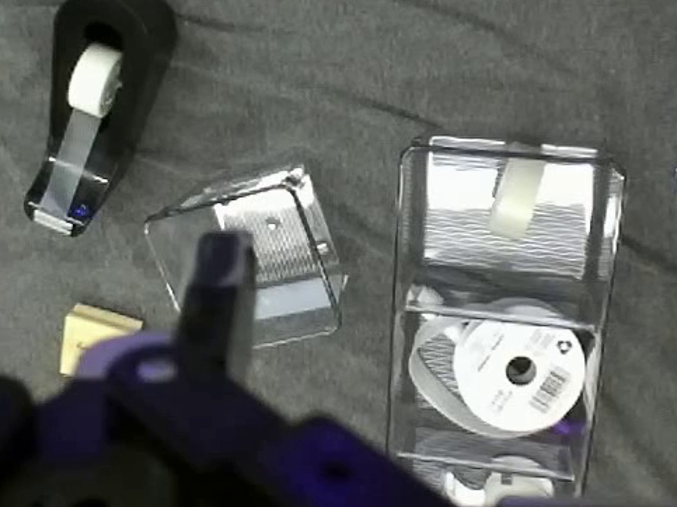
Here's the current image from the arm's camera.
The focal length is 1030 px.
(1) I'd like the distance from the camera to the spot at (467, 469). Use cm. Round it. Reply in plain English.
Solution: Approximately 73 centimeters.
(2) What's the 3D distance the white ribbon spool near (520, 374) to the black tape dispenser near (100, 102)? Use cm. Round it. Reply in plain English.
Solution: About 32 centimeters apart.
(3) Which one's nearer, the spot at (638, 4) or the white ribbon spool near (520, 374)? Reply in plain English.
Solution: The nearer one is the spot at (638, 4).
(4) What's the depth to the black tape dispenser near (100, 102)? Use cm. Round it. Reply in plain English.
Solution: 62 centimeters.
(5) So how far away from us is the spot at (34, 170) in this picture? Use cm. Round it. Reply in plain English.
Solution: 72 centimeters, roughly.
